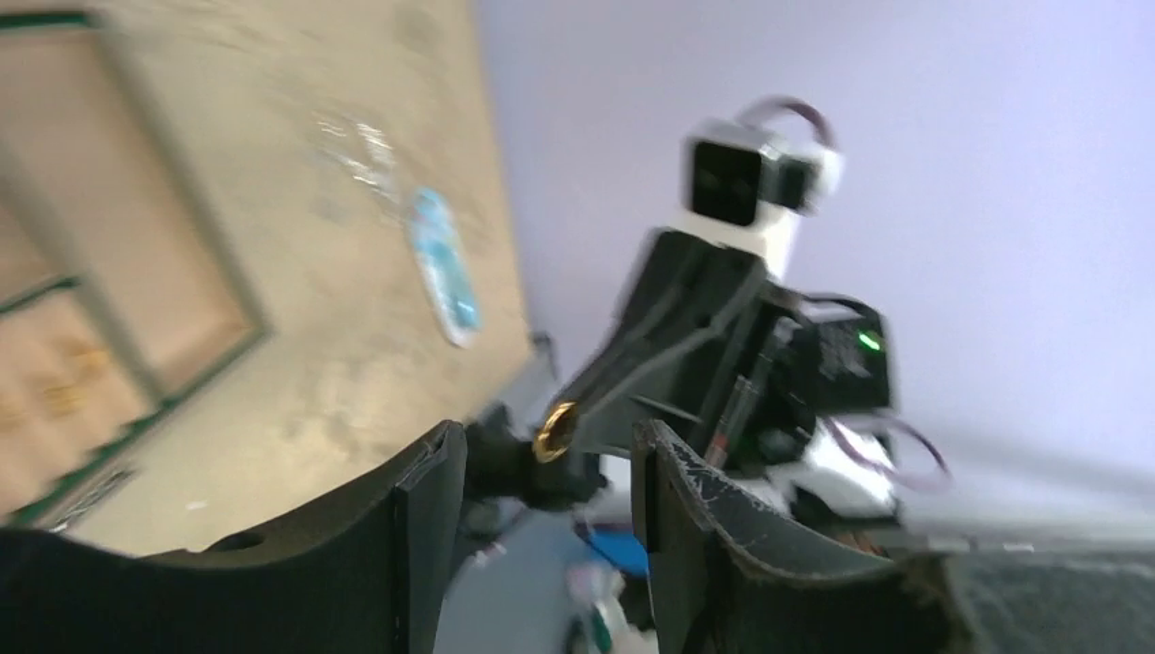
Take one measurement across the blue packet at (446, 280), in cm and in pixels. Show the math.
Real size ~ 17.0 cm
Endpoints: (419, 190), (466, 346)
Size in the image = sqrt((466 - 419)**2 + (346 - 190)**2) = 163 px
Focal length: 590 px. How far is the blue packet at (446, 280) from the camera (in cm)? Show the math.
Depth = focal length * real size / size in the image = 590 * 17.0 / 163 = 61.5 cm
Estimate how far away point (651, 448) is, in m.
0.124
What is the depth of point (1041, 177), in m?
0.647
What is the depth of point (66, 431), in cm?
22.1
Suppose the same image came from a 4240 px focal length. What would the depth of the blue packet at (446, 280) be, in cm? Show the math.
Depth = focal length * real size / size in the image = 4240 * 17.0 / 163 = 442.2 cm
